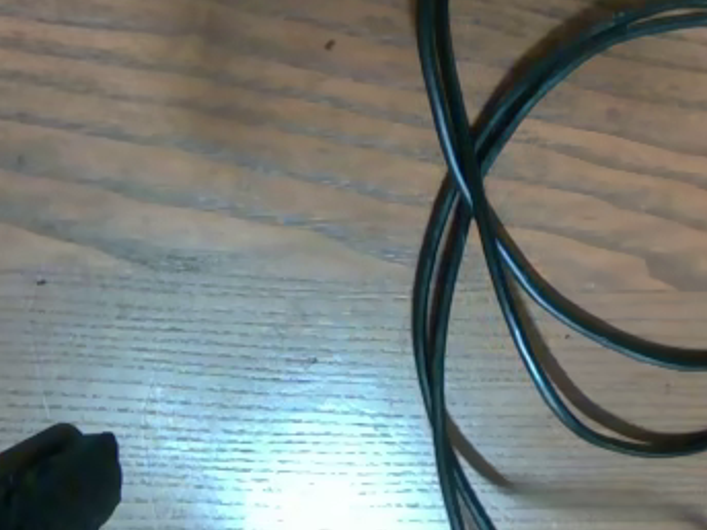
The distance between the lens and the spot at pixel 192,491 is 22.5 cm.
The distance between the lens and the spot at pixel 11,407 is 21.4 cm.
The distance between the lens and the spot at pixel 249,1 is 19.4 cm.
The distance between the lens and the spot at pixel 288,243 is 21.0 cm.
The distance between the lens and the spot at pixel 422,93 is 20.3 cm.
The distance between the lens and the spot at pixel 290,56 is 19.8 cm.
